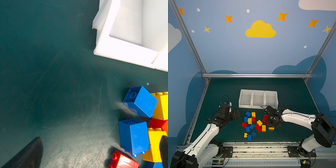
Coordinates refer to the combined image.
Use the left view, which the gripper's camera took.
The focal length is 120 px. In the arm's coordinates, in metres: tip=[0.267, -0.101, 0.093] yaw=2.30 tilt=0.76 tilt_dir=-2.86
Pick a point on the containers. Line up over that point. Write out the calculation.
Containers: at (125, 53)
Going straight down, the gripper lands at: (77, 119)
Error right in the image ≈ 0.064 m
Error up in the image ≈ 0.091 m
Image right, in the arm's axes = (cos(yaw), sin(yaw)) = (cos(2.30), sin(2.30)) = (-0.666, 0.746)
Image up, in the arm's axes = (-sin(yaw), cos(yaw)) = (-0.746, -0.666)
Move = error right × image right + error up × image up = 0.064 × (-0.666, 0.746) + 0.091 × (-0.746, -0.666) = (-0.111, -0.013) m
Goal = tip + move = (0.267, -0.101) + (-0.111, -0.013) = (0.156, -0.114) m
Distance to move = √((-0.111)² + (-0.013)²) = 0.112 m
Already lined up (within 0.02 m)? 0.112 ≥ 0.02, so no
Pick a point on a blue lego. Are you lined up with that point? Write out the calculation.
Blue lego: at (133, 136)
Going straight down, the gripper lands at: (77, 119)
Error right in the image ≈ 0.076 m
Error up in the image ≈ -0.023 m
Image right, in the arm's axes = (cos(yaw), sin(yaw)) = (cos(2.30), sin(2.30)) = (-0.666, 0.746)
Image up, in the arm's axes = (-sin(yaw), cos(yaw)) = (-0.746, -0.666)
Move = error right × image right + error up × image up = 0.076 × (-0.666, 0.746) + (-0.023) × (-0.746, -0.666) = (-0.033, 0.072) m
Goal = tip + move = (0.267, -0.101) + (-0.033, 0.072) = (0.234, -0.029) m
Distance to move = √((-0.033)² + 0.072²) = 0.079 m
Lined up (within 0.02 m)? 0.079 ≥ 0.02, so no
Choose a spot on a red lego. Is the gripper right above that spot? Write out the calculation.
Red lego: at (123, 160)
Going straight down, the gripper lands at: (77, 119)
Error right in the image ≈ 0.067 m
Error up in the image ≈ -0.056 m
Image right, in the arm's axes = (cos(yaw), sin(yaw)) = (cos(2.30), sin(2.30)) = (-0.666, 0.746)
Image up, in the arm's axes = (-sin(yaw), cos(yaw)) = (-0.746, -0.666)
Move = error right × image right + error up × image up = 0.067 × (-0.666, 0.746) + (-0.056) × (-0.746, -0.666) = (-0.003, 0.087) m
Goal = tip + move = (0.267, -0.101) + (-0.003, 0.087) = (0.264, -0.014) m
Distance to move = √((-0.003)² + 0.087²) = 0.087 m
Lined up (within 0.02 m)? 0.087 ≥ 0.02, so no
